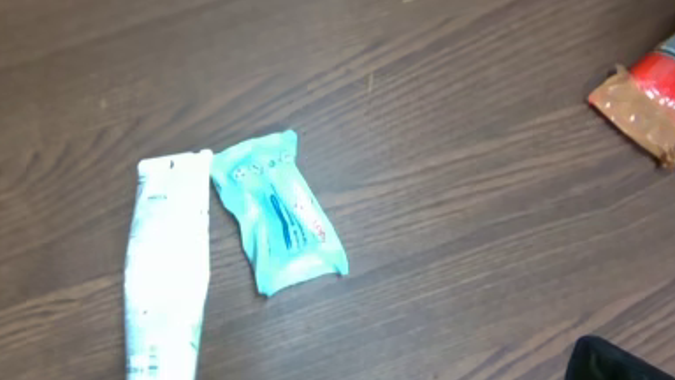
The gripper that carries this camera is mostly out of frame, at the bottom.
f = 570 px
Taken left-right from the claw, the teal packet is located 3.1 cm to the right.
The left-right offset of the white tube with respect to the end effector is 6.7 cm to the left.
The fingertips would draw even with the white tube after a forward move of 30.2 cm.
